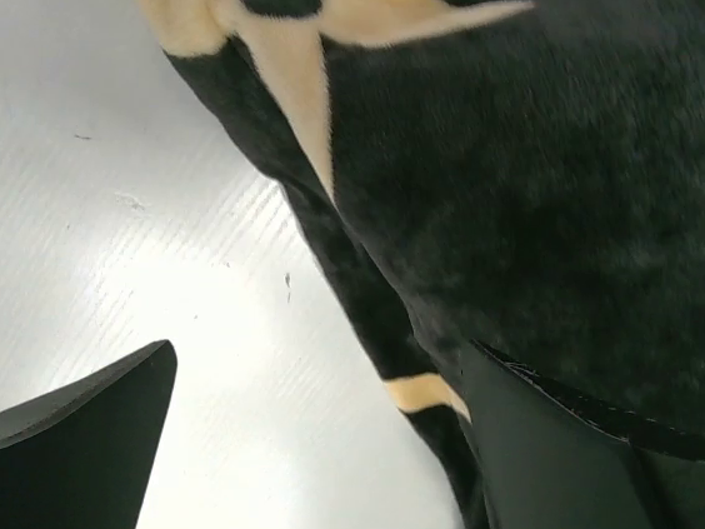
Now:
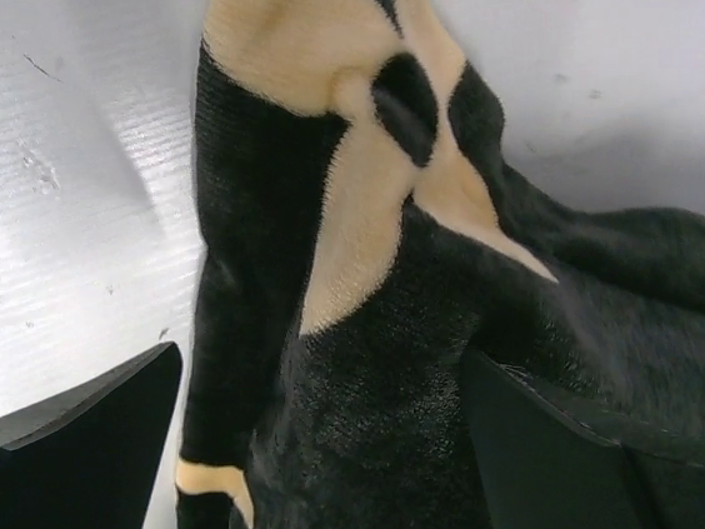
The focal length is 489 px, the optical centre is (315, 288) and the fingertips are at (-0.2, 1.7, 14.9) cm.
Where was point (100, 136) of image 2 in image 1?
[145, 148]
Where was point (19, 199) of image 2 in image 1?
[131, 229]
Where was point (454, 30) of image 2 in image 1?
out of view
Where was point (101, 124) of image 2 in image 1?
[141, 139]
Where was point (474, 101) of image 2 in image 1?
out of view
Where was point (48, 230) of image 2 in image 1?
[162, 239]
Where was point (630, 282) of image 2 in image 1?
out of view
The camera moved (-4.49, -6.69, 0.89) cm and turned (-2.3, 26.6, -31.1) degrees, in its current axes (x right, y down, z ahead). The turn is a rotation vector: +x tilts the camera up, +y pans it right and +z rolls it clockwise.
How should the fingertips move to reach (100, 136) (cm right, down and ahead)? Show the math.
In image 1: (145, 148)
Lens distortion: small
Without the rotation = (145, 148) rotated by (2.3, -26.6, 31.1) degrees = (-24, -77)
Shift in y = -77 - 136 = -213 px
Pixels from centre = -77 - 288 = -365 px
Depth = (focal length * move down - pixels from centre * move ahead) / shift = (489 * (-6.69) - (-365) * 0.89) / (-213) = (-3271.41 - (-324.85)) / (-213) = -2946.56 / (-213) = 13.8 cm
Right of the camera = (x - centre x) * depth / focal length = (100 - 315) * 13.8 / 489 = -6.1 cm
Down from the camera = (y - centre y) * depth / focal length = (136 - 288) * 13.8 / 489 = -4.3 cm
From the fingertips = (right, down, depth) - fingertips = (-6.1, -4.3, 13.8) - (-0.2, 1.7, 14.9) = (-5.9, -6.0, -1.1) cm
Between the fingers? no
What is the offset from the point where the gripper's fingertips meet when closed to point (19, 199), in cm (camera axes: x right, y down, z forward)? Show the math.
In image 1: (131, 229)
Lens distortion: small
Without the rotation = (131, 229) rotated by (2.3, -26.6, 31.1) degrees = (-106, -5)
Shift in y = -5 - 199 = -204 px
Pixels from centre = -5 - 288 = -293 px
Depth = (focal length * move down - pixels from centre * move ahead) / shift = (489 * (-6.69) - (-293) * 0.89) / (-204) = (-3271.41 - (-260.77)) / (-204) = -3010.64 / (-204) = 14.8 cm
Right of the camera = (x - centre x) * depth / focal length = (19 - 315) * 14.8 / 489 = -9.0 cm
Down from the camera = (y - centre y) * depth / focal length = (199 - 288) * 14.8 / 489 = -2.7 cm
From the fingertips = (right, down, depth) - fingertips = (-9.0, -2.7, 14.8) - (-0.2, 1.7, 14.9) = (-8.8, -4.4, -0.1) cm
Between the fingers? no
